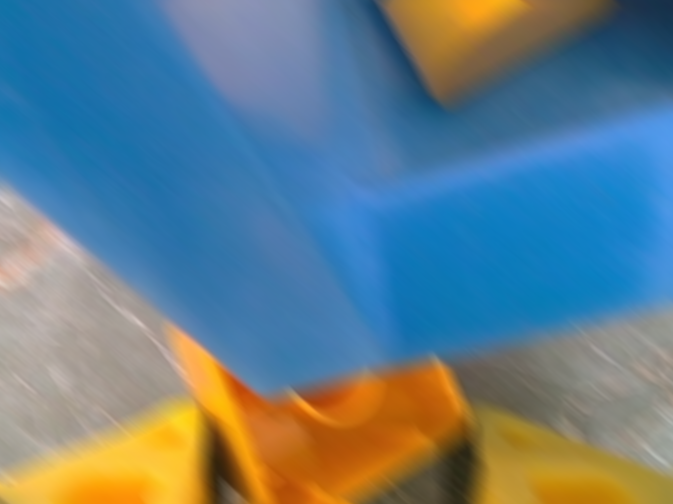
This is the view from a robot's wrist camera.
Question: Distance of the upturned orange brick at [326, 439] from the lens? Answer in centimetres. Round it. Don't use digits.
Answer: Ten centimetres

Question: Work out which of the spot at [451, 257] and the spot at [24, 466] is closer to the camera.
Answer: The spot at [451, 257]

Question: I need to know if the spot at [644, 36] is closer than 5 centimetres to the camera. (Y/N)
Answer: N

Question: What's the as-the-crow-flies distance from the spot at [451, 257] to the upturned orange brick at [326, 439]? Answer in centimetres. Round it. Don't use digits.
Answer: Six centimetres

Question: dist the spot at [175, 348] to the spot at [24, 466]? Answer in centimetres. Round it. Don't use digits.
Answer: Four centimetres

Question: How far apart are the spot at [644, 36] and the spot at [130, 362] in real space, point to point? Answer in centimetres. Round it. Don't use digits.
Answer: Eleven centimetres

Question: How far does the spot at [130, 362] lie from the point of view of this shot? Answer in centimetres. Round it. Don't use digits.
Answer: Eleven centimetres

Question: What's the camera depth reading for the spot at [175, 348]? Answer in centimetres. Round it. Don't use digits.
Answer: Eleven centimetres

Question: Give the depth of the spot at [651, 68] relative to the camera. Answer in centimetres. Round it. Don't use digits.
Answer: Nine centimetres

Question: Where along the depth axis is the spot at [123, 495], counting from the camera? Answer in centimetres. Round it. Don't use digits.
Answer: Seven centimetres

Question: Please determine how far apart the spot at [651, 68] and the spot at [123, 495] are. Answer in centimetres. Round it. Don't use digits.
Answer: Ten centimetres

